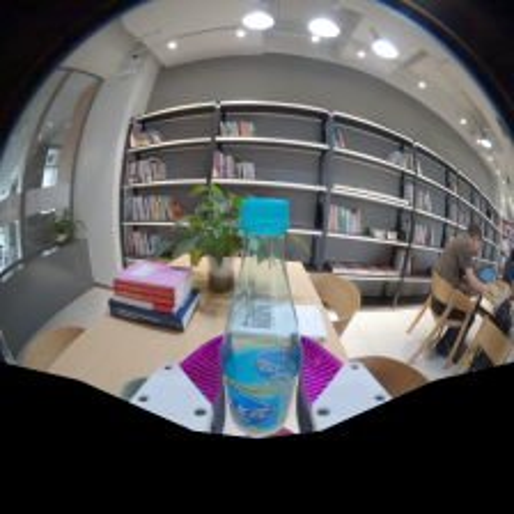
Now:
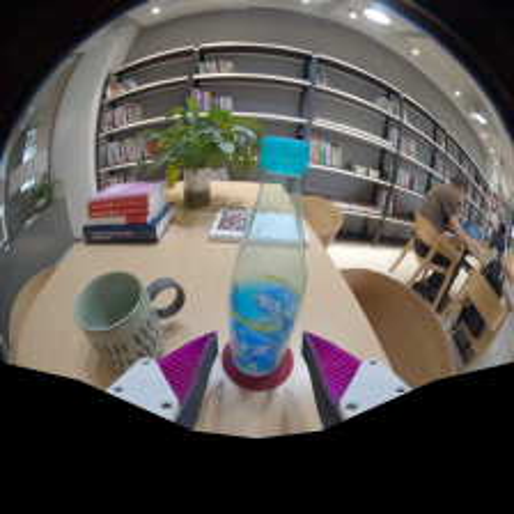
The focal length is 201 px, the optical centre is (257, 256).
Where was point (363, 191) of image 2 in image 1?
[382, 255]
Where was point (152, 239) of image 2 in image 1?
[178, 328]
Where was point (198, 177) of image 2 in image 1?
[222, 265]
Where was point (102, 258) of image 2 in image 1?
[128, 337]
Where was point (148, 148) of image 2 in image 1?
[171, 208]
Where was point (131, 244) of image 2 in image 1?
[158, 328]
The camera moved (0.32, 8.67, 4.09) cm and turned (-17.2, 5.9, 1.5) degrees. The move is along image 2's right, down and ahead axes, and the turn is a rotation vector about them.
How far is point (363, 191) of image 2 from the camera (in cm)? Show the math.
Match in image 1: (382, 255)
Lens distortion: too large to triangulate
Depth ≈ 212.7 cm
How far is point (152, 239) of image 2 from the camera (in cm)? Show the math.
Match in image 1: (178, 328)
Lens distortion: too large to triangulate
Depth ≈ 42.5 cm
